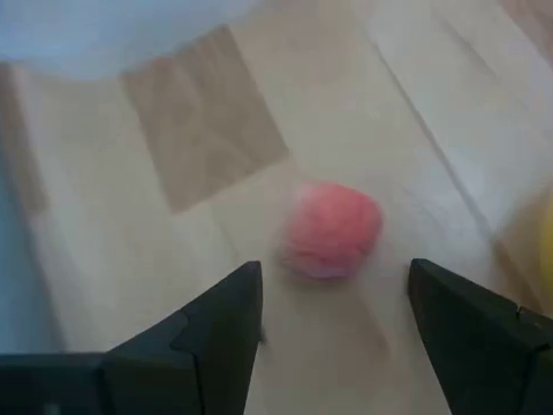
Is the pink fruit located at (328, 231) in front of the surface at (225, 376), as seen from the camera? No.
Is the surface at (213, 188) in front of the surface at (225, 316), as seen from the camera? No.
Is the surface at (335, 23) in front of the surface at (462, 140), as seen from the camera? No.
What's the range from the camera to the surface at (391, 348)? 10.6 cm.
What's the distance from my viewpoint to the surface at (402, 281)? 10.9 cm.
